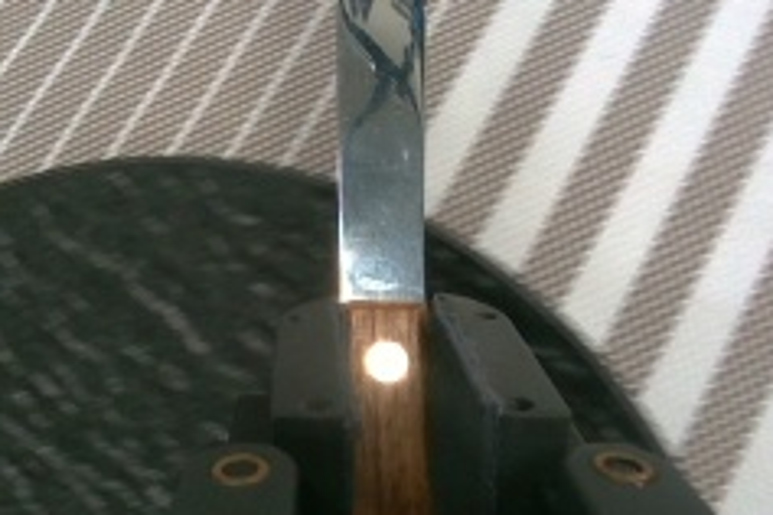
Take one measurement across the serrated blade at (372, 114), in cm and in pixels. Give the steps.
Actual span ≈ 1.2 cm
Opposite edges: (340, 114), (422, 114)
Span in pixels = 422 − 340 = 82 px
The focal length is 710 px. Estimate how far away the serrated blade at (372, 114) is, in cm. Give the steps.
Depth = focal length × actual span / span in pixels = 710 × 1.2 / 82 = 10.4 cm
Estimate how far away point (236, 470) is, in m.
0.072
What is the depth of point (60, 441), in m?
0.142
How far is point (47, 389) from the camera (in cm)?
14.4
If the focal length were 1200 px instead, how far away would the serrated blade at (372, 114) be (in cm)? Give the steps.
Depth = focal length × actual span / span in pixels = 1200 × 1.2 / 82 = 17.6 cm
